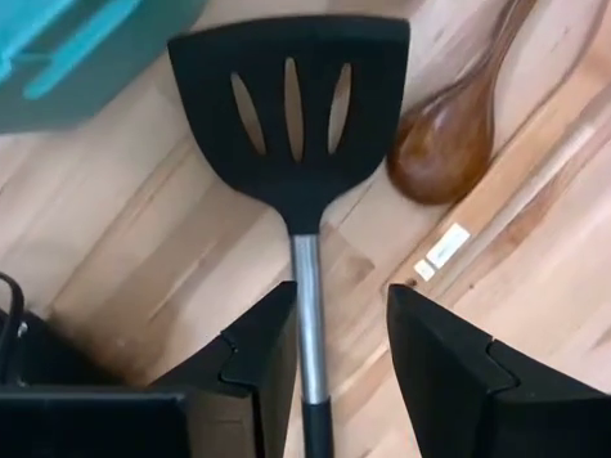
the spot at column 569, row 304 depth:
28.2cm
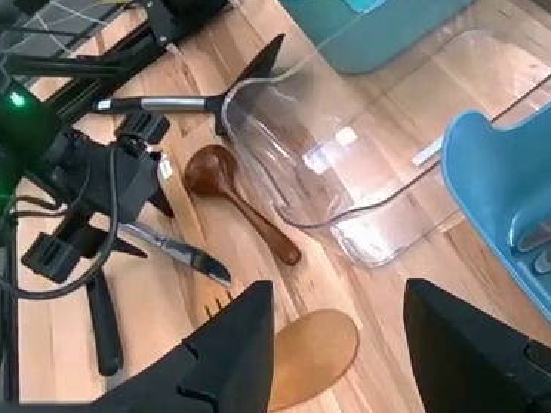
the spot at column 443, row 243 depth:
36.1cm
